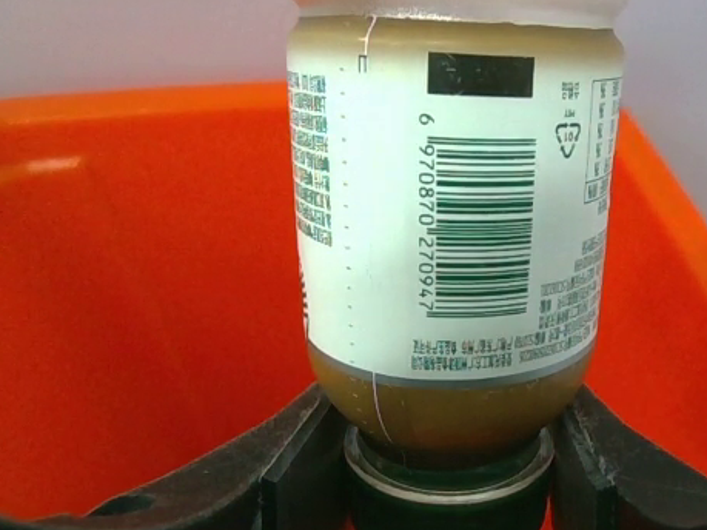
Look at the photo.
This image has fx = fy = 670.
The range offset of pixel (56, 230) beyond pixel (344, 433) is 201 millimetres.
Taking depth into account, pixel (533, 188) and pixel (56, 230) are 278 millimetres apart.
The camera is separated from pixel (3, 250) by 304 millimetres.
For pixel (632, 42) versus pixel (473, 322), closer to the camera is pixel (473, 322).
